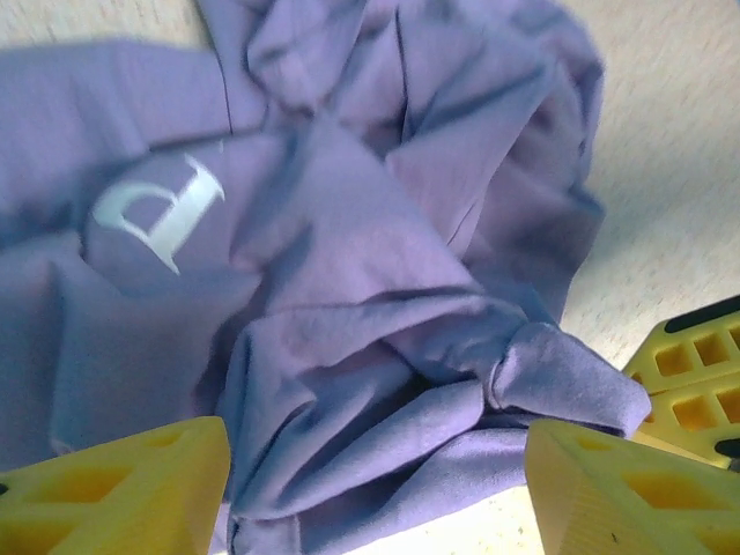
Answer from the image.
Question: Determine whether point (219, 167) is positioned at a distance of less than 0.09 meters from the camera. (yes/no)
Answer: no

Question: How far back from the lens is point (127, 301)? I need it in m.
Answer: 0.144 meters from the camera.

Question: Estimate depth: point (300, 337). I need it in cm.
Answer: The depth is 17.4 centimeters.

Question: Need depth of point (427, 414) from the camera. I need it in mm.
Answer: Roughly 155 millimeters from the viewpoint.

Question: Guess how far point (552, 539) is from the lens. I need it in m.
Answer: Depth: 0.082 meters.

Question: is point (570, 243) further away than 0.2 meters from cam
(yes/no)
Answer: yes

